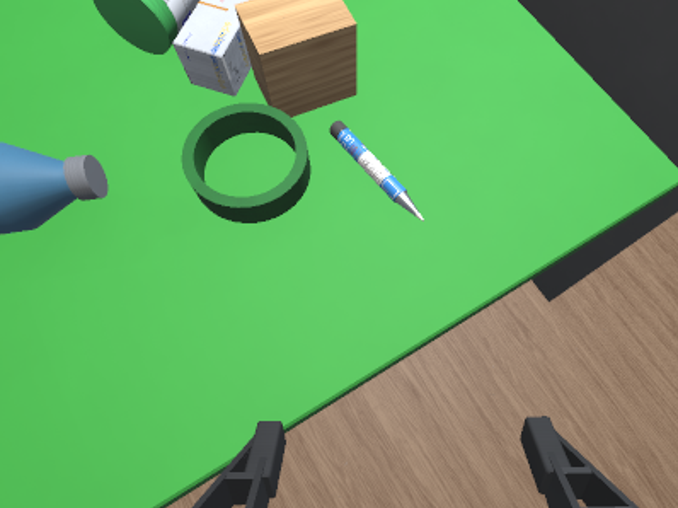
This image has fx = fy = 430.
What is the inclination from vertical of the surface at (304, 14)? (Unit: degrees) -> 90
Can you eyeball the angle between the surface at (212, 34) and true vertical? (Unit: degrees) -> 90
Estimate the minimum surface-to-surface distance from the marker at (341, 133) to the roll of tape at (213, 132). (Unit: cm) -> 2.4
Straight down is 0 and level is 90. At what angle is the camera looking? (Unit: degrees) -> 24
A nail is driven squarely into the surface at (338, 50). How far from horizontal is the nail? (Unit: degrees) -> 0
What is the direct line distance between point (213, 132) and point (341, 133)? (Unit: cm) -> 10.0
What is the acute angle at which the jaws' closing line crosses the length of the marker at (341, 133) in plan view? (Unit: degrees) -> 51
